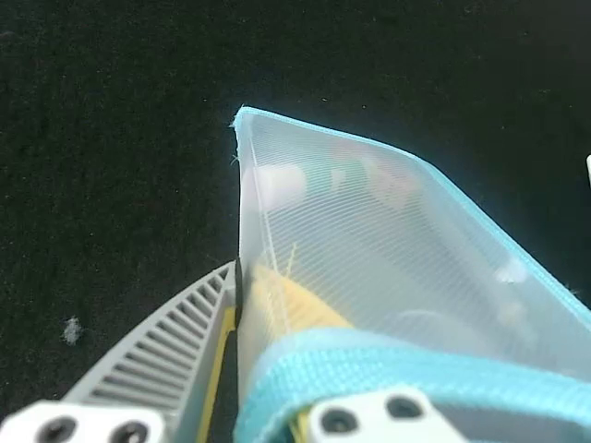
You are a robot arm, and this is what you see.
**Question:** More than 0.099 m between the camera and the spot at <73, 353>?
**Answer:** yes

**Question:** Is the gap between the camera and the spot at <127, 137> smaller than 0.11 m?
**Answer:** no

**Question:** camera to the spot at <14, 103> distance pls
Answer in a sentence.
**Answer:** From where the picture was taken, the spot at <14, 103> is about 0.256 m away.

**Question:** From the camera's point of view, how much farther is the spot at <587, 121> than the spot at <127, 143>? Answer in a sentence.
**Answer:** The depth of the spot at <587, 121> minus the depth of the spot at <127, 143> comes out to 0.074 m.

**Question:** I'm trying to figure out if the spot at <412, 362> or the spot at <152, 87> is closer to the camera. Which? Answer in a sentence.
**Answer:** Between the spot at <412, 362> and the spot at <152, 87>, the lens is nearest to the spot at <412, 362>.

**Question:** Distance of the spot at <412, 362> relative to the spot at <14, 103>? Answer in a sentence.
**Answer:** The spot at <412, 362> lies at a distance from the spot at <14, 103> of about 0.271 m.

